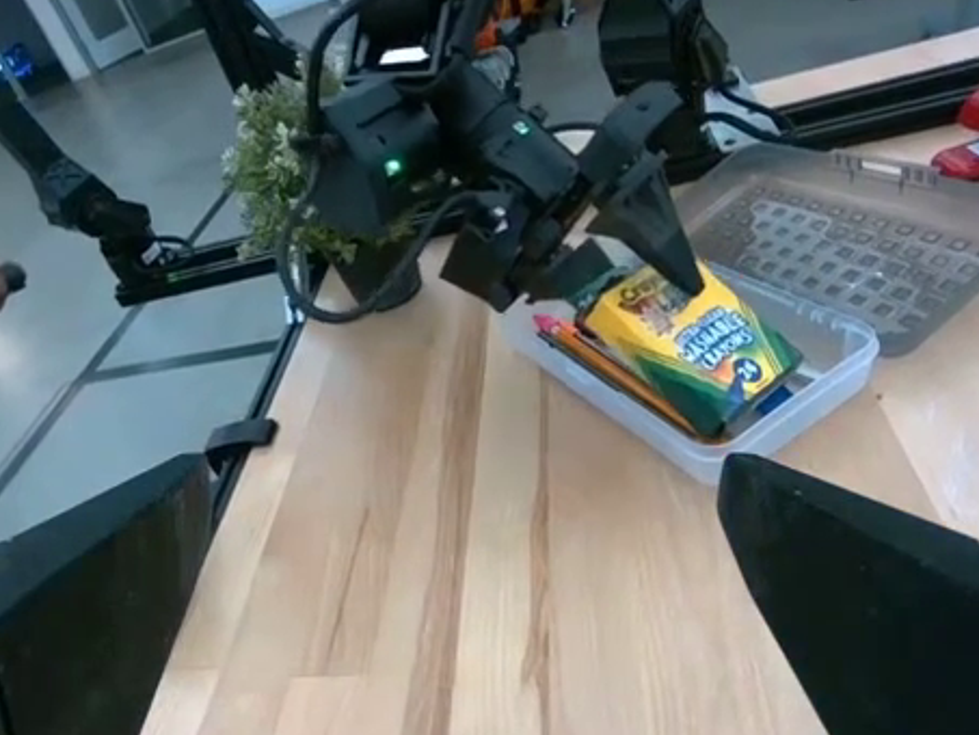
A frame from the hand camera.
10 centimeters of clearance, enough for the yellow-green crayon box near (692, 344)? yes
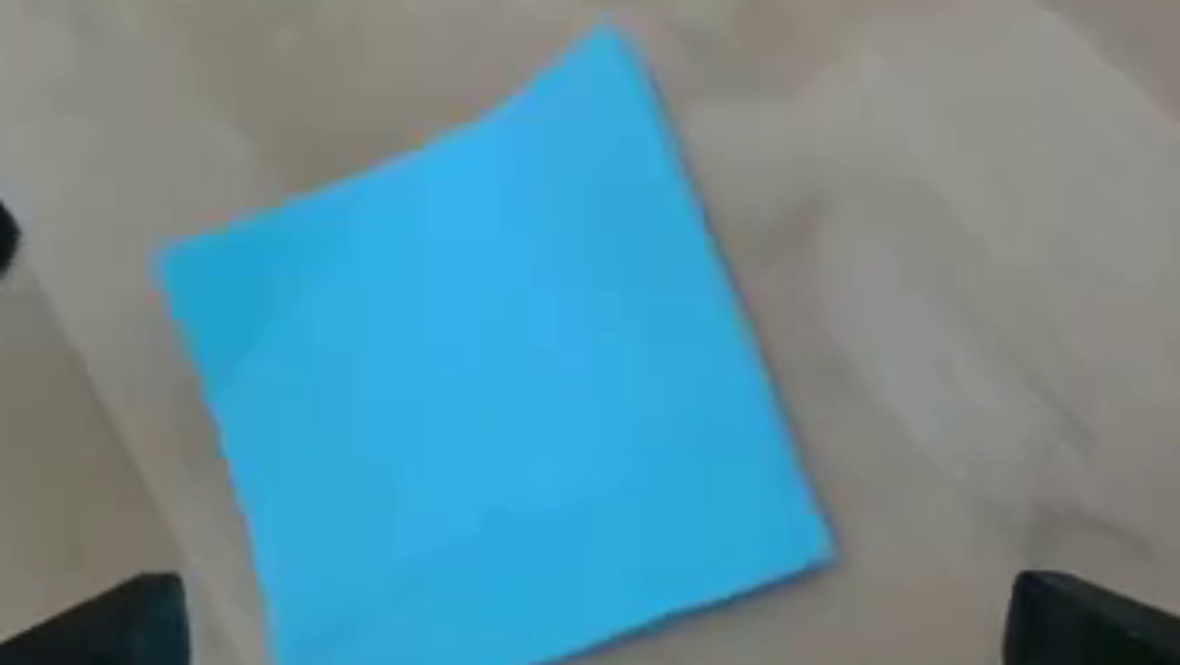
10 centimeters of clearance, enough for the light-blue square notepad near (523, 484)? yes
